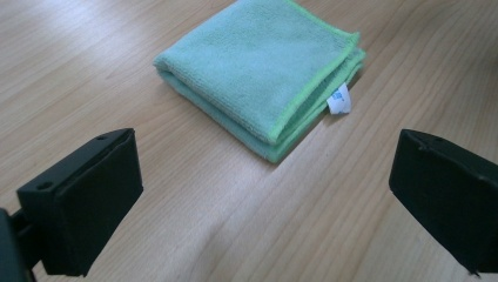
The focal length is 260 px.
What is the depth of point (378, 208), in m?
0.158
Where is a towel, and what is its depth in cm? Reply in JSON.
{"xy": [258, 66], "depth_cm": 18.3}
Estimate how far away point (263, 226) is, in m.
0.155
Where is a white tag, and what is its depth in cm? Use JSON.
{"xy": [340, 100], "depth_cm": 18.4}
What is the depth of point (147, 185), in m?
0.170
